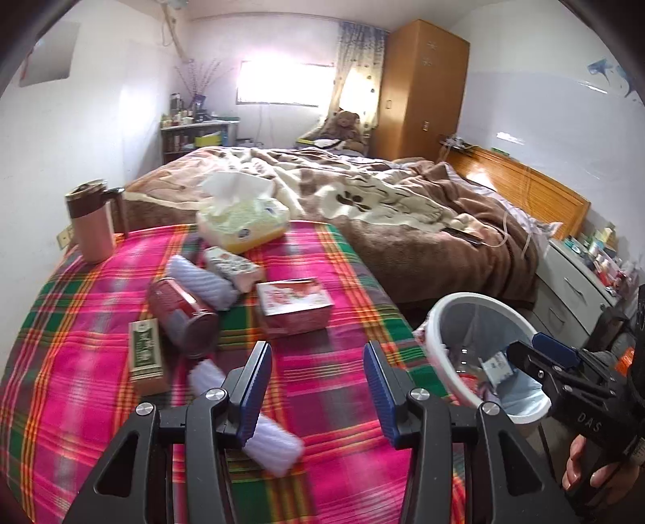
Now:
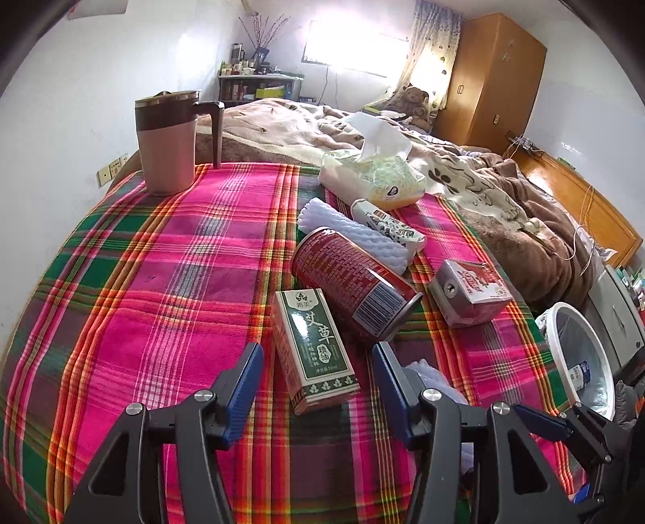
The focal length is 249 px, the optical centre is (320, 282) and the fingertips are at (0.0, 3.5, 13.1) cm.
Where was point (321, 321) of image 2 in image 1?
[150, 337]
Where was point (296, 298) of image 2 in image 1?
[139, 325]
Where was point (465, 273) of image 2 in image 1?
[275, 291]
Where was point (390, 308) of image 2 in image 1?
[180, 326]
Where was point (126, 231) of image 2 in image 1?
[70, 293]
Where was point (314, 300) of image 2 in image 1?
[149, 325]
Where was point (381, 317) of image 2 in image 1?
[176, 332]
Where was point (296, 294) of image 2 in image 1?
[141, 323]
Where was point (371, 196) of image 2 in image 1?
[225, 242]
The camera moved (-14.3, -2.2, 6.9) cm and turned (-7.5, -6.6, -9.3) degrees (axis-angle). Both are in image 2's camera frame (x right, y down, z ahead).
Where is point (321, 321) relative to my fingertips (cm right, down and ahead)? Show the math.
Match in image 1: (150, 337)
Lens distortion: too large to triangulate
Estimated depth ≈ 14.2 cm
Right of the camera = (x - centre x) × depth / focal length = (321 - 320) × 14.2 / 249 = 0.1 cm
Down from the camera = (y - centre y) × depth / focal length = (321 - 282) × 14.2 / 249 = 2.2 cm
Offset = (right, down, depth) - fingertips = (0.1, 2.2, 14.2) - (0.0, 3.5, 13.1) = (0.1, -1.3, 1.1) cm
Between the fingers? maybe
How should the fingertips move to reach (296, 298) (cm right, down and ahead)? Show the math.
Match in image 1: (139, 325)
Lens distortion: too large to triangulate
Estimated depth ≈ 14.9 cm
Right of the camera = (x - centre x) × depth / focal length = (296 - 320) × 14.9 / 249 = -1.4 cm
Down from the camera = (y - centre y) × depth / focal length = (298 - 282) × 14.9 / 249 = 1.0 cm
Offset = (right, down, depth) - fingertips = (-1.4, 1.0, 14.9) - (0.0, 3.5, 13.1) = (-1.4, -2.5, 1.8) cm
Between the fingers? no
